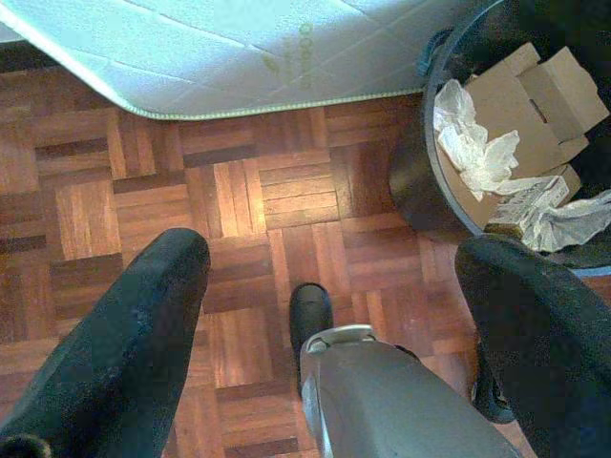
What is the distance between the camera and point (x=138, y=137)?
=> Its depth is about 64.6 cm.
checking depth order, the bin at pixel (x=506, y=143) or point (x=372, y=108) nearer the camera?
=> Pretty sure it's the bin at pixel (x=506, y=143).
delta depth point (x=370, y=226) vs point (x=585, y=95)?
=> Roughly 17.7 cm farther from the camera.
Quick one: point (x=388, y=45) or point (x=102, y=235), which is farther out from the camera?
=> Point (x=102, y=235), it's more distant.
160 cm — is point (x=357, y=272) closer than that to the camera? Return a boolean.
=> true
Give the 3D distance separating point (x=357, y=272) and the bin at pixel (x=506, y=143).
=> They're about 29.1 cm apart.
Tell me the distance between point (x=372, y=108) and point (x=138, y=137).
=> It comes to 39.3 cm.
